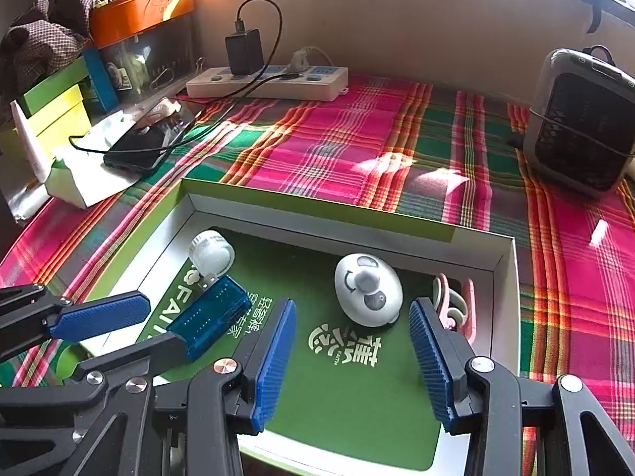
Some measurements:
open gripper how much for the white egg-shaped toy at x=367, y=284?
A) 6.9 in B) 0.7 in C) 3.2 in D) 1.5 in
D)
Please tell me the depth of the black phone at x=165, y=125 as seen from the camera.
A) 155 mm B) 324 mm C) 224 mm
B)
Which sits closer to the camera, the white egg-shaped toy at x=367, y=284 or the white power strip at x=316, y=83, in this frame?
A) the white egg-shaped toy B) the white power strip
A)
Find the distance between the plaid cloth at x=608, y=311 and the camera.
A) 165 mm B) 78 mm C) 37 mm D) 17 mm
A)
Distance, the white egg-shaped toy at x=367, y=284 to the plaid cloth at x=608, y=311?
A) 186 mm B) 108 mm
A)
